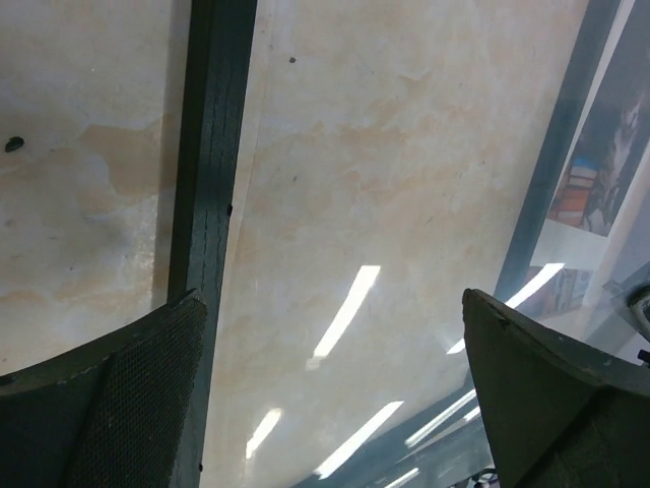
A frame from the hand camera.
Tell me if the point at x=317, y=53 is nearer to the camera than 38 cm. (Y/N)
Y
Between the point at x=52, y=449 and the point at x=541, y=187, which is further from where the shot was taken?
point at x=541, y=187
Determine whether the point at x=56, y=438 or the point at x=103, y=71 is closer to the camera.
point at x=56, y=438
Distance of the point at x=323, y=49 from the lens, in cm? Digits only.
18.8
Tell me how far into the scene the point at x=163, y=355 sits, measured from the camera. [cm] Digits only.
11.3
